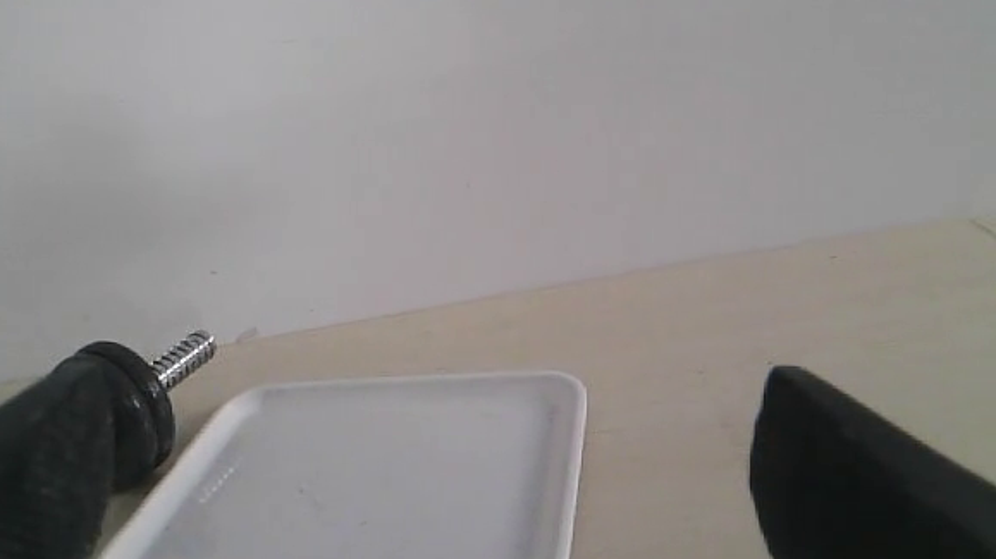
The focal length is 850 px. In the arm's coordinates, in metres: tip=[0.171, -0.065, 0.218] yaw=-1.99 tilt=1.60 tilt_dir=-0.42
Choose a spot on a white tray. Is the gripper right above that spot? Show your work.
White tray: pixel (362, 485)
Where the gripper would land: below the picture
Error right in the picture ≈ -0.099 m
Error up in the picture ≈ 0.320 m
Picture right, in the arm's axes = (cos(yaw), sin(yaw)) = (cos(-1.99), sin(-1.99)) = (-0.407, -0.913)
Picture up, in the arm's axes = (-sin(yaw), cos(yaw)) = (0.913, -0.407)
Move = error right * picture right + error up * picture up = -0.099 * (-0.407, -0.913) + 0.320 * (0.913, -0.407) = (0.332, -0.040) m
Target = tip + move = (0.171, -0.065) + (0.332, -0.040) = (0.503, -0.105) m
Length of the move = sqrt(0.332^2 + (-0.040)^2) = 0.334 m
Lined up (within 0.02 m)? 0.334 >= 0.02, so no
